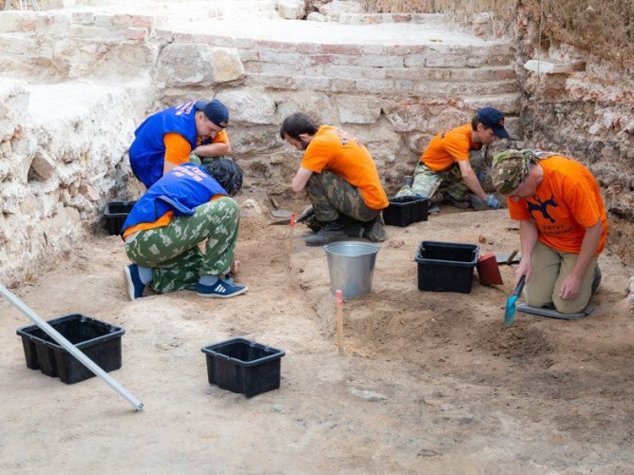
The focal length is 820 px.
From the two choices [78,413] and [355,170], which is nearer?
[78,413]

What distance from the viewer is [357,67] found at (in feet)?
25.8

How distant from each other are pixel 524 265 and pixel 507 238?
1.69m

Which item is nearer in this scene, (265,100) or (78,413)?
(78,413)

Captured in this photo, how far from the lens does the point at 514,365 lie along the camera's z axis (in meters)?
4.36

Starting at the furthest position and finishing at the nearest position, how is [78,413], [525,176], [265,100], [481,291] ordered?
[265,100] > [481,291] > [525,176] > [78,413]

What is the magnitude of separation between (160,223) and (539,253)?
236 centimetres

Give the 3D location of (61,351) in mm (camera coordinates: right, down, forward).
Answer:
(-1196, 531, 3861)

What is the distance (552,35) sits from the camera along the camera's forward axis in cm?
702

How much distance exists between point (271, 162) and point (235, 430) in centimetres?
492

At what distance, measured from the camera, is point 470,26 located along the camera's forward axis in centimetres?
928

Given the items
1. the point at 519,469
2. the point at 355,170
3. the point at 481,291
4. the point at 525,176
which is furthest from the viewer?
the point at 355,170

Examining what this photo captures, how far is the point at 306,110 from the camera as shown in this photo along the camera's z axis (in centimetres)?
790

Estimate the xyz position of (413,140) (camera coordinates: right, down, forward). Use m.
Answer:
(0.93, -0.94, 7.95)

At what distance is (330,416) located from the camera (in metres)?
3.55

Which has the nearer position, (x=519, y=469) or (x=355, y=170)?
(x=519, y=469)

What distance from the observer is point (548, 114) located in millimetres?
7161

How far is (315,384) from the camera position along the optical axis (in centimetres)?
391

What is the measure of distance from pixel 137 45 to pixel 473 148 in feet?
10.8

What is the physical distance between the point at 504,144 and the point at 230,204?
3.56m

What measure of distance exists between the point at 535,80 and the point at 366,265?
3.12 m

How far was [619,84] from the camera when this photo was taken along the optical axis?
5.80 metres

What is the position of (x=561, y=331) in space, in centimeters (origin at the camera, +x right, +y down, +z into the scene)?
(139, 53, 467)
